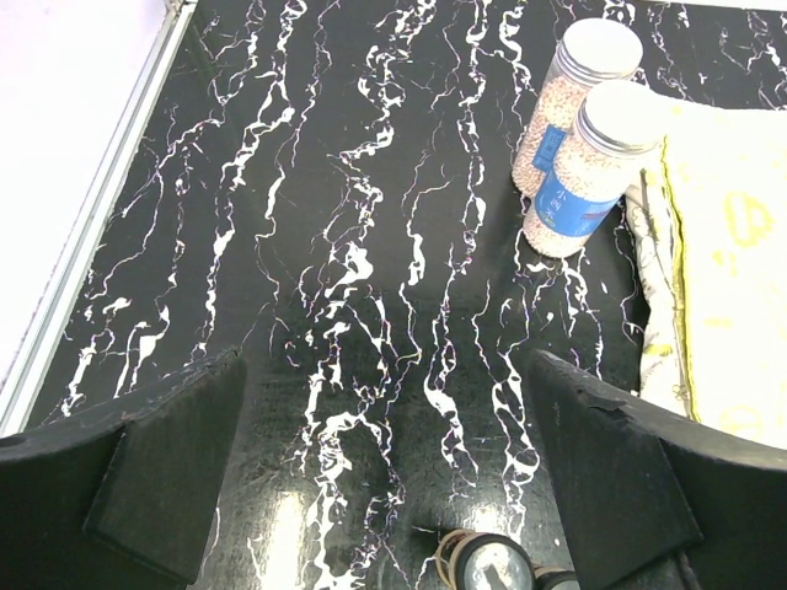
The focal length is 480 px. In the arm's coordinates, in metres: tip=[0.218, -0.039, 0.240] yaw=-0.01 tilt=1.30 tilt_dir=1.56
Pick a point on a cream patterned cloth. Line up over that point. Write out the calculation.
Cream patterned cloth: at (706, 209)
Spot straight below the gripper: (386, 455)
Offset right in the image ≈ 0.285 m
Offset up in the image ≈ 0.213 m
Image right, in the arm's axes = (cos(yaw), sin(yaw)) = (cos(-0.01), sin(-0.01)) = (1.000, -0.010)
Image up, in the arm's axes = (-sin(yaw), cos(yaw)) = (0.010, 1.000)
Move = offset right × image right + offset up × image up = 0.285 × (1.000, -0.010) + 0.213 × (0.010, 1.000) = (0.287, 0.210) m
Goal = tip + move = (0.218, -0.039) + (0.287, 0.210) = (0.505, 0.171) m
Length of the move = √(0.287² + 0.210²) = 0.356 m
Lined up already (within 0.02 m)? 0.356 ≥ 0.02, so no
